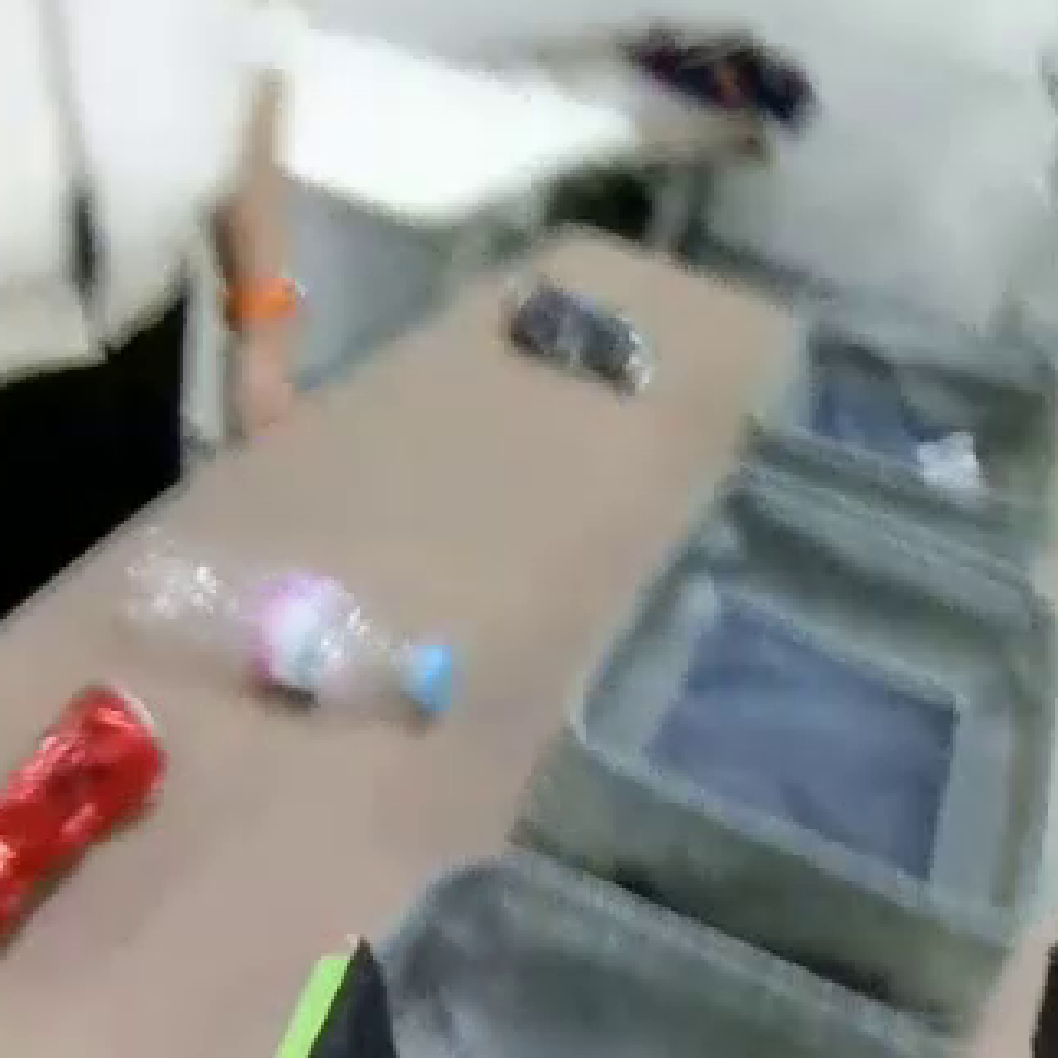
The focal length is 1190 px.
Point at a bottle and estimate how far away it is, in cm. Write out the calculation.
Position in the image: (296, 630)
Edge pixels: (272, 682), (313, 572)
Size in pixels = √((313 − 272)² + (682 − 572)²) = 117 px
Actual size ≈ 5.6 cm
Distance from the camera = focal length × actual size / size in pixels = 1190 × 5.6 / 117 = 57.0 cm
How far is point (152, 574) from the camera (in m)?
0.554
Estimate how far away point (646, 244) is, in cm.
325.4
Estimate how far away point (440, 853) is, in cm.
51.9
